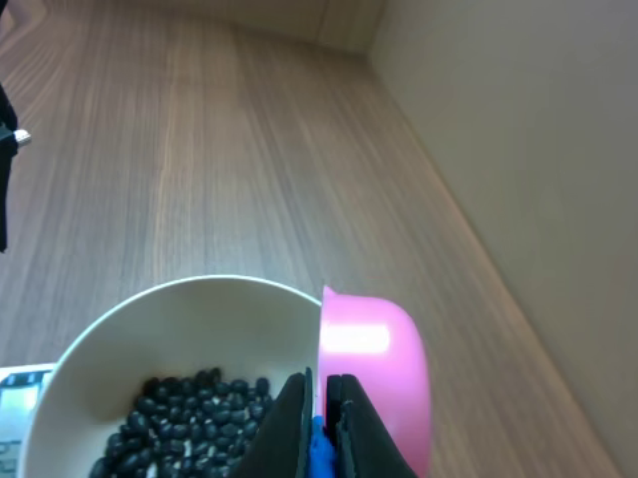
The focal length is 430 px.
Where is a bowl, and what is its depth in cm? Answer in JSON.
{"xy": [233, 323], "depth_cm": 26.2}
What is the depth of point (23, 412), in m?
0.242
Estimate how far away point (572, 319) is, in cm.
40.9
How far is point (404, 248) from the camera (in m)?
0.476
